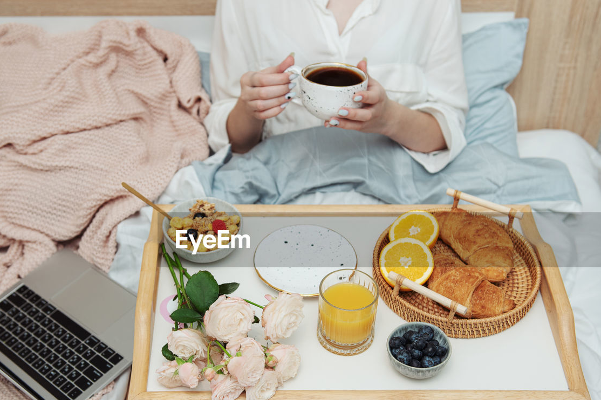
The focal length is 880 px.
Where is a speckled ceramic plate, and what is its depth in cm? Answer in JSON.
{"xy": [302, 257], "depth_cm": 141.2}
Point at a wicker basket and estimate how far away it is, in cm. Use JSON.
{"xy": [444, 316], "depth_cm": 128.9}
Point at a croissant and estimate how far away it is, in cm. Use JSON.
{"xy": [468, 287], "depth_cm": 129.8}
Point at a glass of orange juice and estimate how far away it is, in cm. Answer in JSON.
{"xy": [347, 311], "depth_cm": 121.9}
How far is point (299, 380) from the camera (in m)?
1.246
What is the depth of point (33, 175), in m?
1.686
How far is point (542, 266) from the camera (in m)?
1.358
